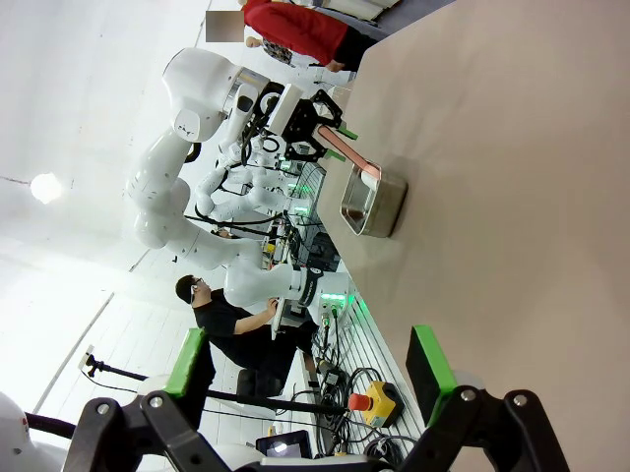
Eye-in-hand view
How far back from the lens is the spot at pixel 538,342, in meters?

0.26

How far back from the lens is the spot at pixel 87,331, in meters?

2.99

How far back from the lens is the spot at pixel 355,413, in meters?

0.88

